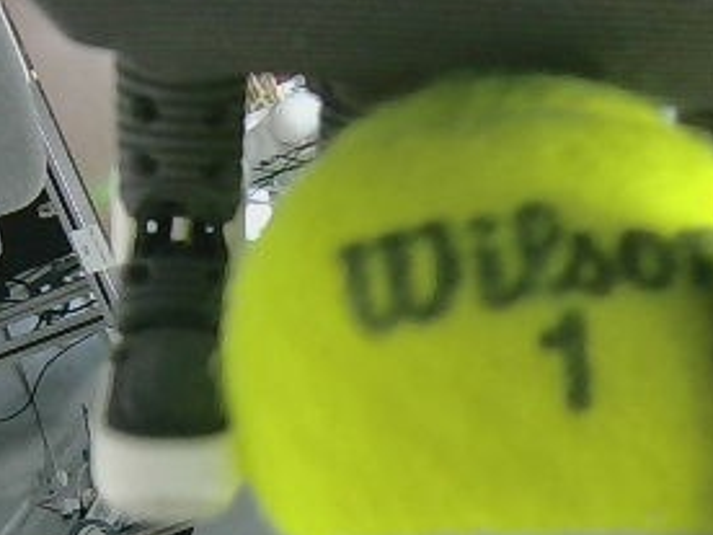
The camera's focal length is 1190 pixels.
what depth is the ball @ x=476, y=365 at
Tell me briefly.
The camera is separated from the ball @ x=476, y=365 by 9.2 centimetres.
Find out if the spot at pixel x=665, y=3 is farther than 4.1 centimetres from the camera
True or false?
True.
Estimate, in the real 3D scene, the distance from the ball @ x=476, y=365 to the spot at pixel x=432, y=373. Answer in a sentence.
The real-world distance between the ball @ x=476, y=365 and the spot at pixel x=432, y=373 is approximately 0.4 centimetres.
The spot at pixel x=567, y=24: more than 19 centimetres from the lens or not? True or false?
False.
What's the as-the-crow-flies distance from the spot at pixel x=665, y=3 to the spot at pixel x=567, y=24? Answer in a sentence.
The vector from the spot at pixel x=665, y=3 to the spot at pixel x=567, y=24 has a length of 0.8 centimetres.
